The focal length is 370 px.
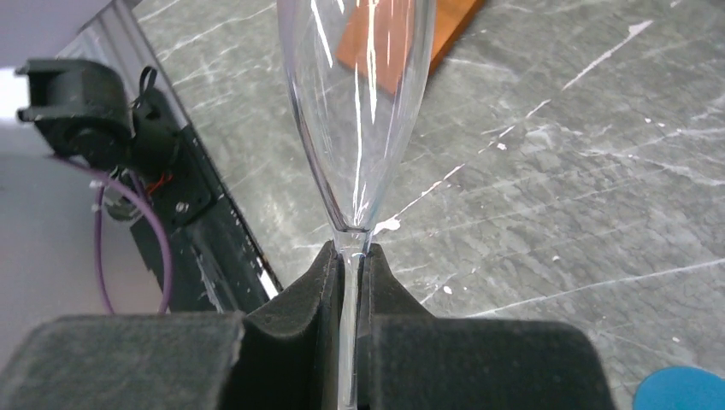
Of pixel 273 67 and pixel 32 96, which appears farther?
pixel 273 67

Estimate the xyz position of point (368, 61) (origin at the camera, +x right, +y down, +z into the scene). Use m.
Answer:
(0.000, -0.042, 0.109)

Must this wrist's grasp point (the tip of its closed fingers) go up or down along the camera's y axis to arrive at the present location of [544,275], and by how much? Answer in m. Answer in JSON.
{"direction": "down", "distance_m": 0.042}

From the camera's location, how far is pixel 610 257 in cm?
30.2

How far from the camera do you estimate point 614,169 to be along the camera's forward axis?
1.037ft

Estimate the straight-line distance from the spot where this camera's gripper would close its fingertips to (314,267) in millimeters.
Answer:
40

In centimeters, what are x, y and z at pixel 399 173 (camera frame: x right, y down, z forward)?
(3.0, -2.9, 37.0)

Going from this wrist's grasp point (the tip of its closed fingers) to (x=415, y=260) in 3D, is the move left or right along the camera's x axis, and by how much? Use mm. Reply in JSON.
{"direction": "right", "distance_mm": 48}

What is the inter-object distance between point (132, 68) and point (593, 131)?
578mm

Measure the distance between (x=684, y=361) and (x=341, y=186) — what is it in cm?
31.3

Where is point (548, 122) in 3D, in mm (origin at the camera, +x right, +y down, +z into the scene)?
(165, -74, 340)

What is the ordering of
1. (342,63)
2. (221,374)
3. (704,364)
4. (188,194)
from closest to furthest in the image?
(221,374) < (342,63) < (704,364) < (188,194)

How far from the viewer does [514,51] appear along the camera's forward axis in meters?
0.37

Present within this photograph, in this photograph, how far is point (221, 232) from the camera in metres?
0.41

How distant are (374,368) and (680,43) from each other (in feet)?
1.41

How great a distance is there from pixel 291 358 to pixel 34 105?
39.1cm

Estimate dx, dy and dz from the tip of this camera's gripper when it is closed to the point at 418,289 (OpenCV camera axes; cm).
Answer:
(5.1, 6.0, 18.9)

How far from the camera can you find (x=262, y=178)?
41.4 cm

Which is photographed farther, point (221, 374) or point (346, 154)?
point (346, 154)

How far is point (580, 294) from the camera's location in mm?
302

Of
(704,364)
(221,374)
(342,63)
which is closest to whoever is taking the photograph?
(221,374)

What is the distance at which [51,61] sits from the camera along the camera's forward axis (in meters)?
0.33

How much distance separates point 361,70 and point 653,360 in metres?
0.32

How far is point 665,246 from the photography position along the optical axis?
0.960 feet

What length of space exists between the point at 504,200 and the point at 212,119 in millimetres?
352

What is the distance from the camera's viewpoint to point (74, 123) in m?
0.32

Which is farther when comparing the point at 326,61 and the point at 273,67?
the point at 273,67
